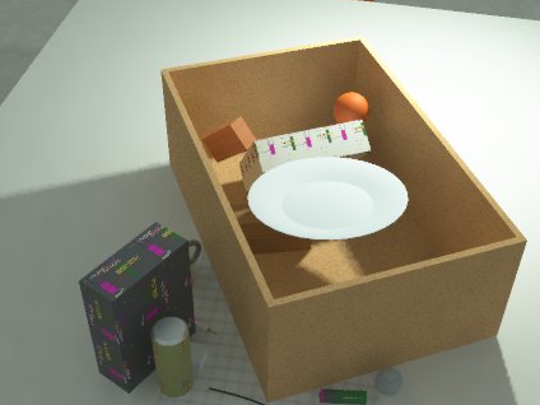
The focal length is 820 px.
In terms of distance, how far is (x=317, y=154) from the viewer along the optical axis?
4.784ft

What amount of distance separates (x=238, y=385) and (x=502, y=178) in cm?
71.9

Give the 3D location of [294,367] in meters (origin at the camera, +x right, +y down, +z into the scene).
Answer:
(0.036, 0.242, 1.192)

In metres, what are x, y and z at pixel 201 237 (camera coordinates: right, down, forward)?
(-0.122, 0.063, 1.475)

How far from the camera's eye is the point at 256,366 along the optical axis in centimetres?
124.7

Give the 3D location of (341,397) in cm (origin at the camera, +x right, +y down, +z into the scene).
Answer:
(10.8, 29.3, 121.4)

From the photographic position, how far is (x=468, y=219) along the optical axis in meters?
1.320

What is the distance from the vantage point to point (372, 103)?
1.599m

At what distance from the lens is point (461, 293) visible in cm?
121.3

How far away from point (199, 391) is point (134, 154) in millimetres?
600

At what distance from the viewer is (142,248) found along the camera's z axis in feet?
3.856

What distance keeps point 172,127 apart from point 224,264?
0.329 m

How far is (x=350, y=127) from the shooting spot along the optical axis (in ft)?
4.863

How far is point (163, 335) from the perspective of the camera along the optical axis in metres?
1.155

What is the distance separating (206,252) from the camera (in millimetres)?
1458
